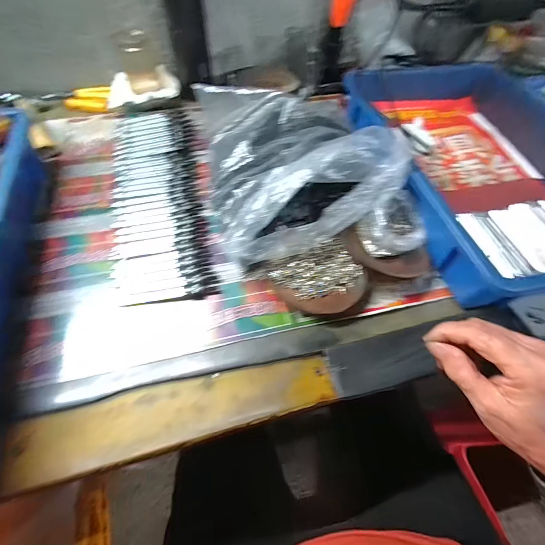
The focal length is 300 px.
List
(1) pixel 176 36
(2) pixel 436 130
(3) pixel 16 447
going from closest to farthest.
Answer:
(3) pixel 16 447, (1) pixel 176 36, (2) pixel 436 130

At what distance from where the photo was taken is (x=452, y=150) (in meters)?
0.522

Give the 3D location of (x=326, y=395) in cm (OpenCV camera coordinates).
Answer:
(5.2, 12.0, 29.3)

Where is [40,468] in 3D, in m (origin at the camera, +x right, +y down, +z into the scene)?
(-0.191, 0.161, 0.247)

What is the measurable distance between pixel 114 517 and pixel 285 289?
782 mm

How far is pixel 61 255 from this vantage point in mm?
364

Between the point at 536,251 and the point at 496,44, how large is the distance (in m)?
0.450

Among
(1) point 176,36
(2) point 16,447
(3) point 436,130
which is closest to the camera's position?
(2) point 16,447

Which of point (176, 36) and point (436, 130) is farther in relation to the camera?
point (436, 130)

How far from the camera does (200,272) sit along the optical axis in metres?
0.355

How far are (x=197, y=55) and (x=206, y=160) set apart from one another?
0.683ft

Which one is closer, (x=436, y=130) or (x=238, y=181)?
(x=238, y=181)

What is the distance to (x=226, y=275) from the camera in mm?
361

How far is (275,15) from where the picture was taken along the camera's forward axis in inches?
21.46

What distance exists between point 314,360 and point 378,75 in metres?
0.477

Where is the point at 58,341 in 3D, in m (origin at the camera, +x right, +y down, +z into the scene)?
(-0.231, 0.074, 0.325)

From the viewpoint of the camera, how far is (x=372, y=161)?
14.57 inches

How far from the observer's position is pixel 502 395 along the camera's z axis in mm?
211

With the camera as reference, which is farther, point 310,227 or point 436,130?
point 436,130

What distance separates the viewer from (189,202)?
0.414 metres

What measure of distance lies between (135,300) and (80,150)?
11.77 inches

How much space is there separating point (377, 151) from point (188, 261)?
0.869 ft

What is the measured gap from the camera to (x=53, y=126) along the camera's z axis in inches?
19.73
